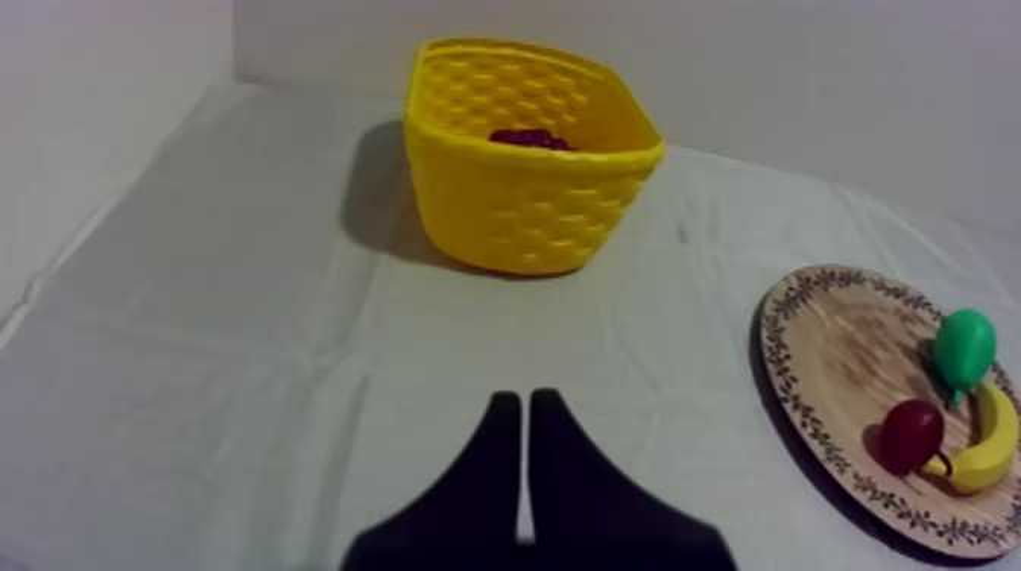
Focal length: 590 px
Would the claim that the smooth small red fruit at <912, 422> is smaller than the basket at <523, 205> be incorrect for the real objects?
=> no
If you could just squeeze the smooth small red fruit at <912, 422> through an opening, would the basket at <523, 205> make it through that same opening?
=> no
